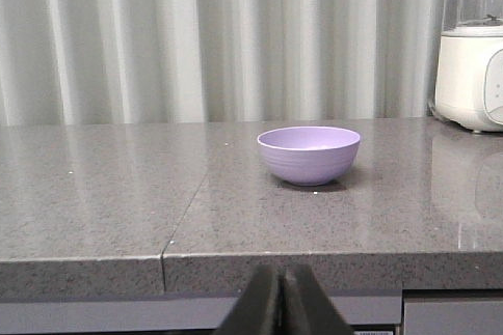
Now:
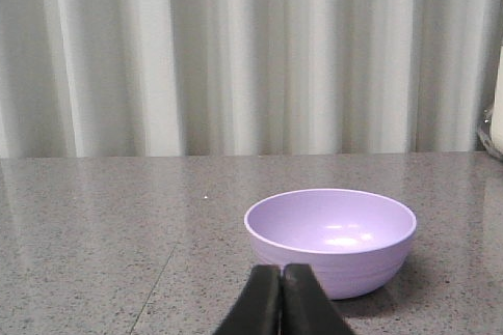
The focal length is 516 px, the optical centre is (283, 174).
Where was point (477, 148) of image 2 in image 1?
[427, 115]
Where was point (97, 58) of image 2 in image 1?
[140, 47]
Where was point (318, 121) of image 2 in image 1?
[308, 95]
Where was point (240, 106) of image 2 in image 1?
[249, 83]
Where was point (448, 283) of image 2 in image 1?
[382, 179]
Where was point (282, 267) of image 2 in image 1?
[279, 161]
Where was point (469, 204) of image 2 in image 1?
[409, 145]
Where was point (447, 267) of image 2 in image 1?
[384, 172]
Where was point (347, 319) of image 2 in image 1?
[318, 193]
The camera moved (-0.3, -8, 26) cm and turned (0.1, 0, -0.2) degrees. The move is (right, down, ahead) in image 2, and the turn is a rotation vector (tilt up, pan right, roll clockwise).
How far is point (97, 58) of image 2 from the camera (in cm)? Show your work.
In image 1: (140, 47)
Lens distortion: small
With the camera's turn undone = (140, 47) rotated by (-0.1, 0, 0.2) degrees = (141, 47)
Disparity in x = 141 - 97 = 44 px
Pixels from centre = 141 - 283 = -142 px
Depth = (focal length · move right - pixels from centre · move ahead) / disparity = (516 · (-0.3) - (-142) · 26) / 44 = (-154.8 - (-3692)) / 44 = 3537.2 / 44 = 80.4 cm
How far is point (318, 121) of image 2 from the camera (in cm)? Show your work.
In image 1: (308, 95)
Lens distortion: small
With the camera's turn undone = (308, 95) rotated by (-0.1, 0, 0.2) degrees = (308, 96)
Disparity in y = 96 - 121 = -25 px
Pixels from centre = 96 - 174 = -78 px
Depth = (focal length · move down - pixels from centre · move ahead) / disparity = (516 · (-8) - (-78) · 26) / (-25) = (-4128 - (-2028)) / (-25) = -2100 / (-25) = 84.0 cm
